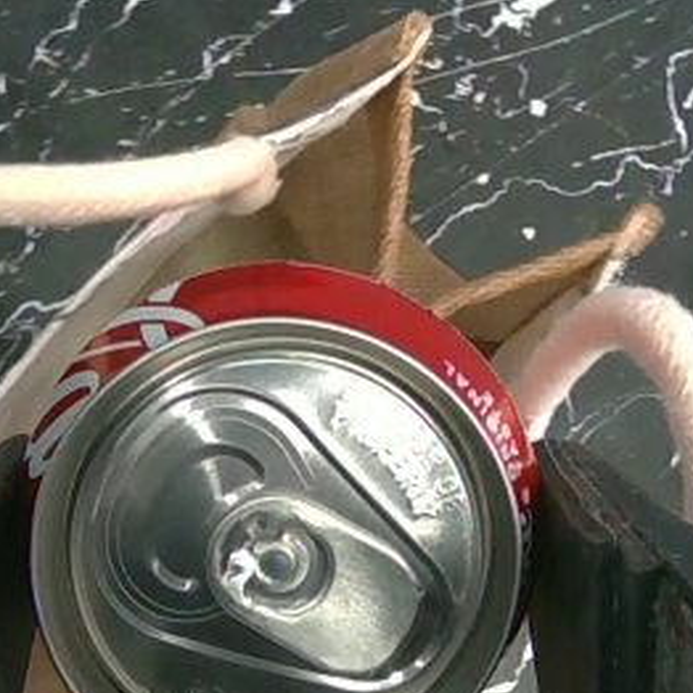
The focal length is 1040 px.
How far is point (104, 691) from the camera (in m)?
0.114
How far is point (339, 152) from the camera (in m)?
0.243
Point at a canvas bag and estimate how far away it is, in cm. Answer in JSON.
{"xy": [368, 152], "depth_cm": 24.0}
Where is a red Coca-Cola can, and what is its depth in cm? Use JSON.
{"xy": [281, 464], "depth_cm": 11.3}
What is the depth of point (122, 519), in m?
0.113
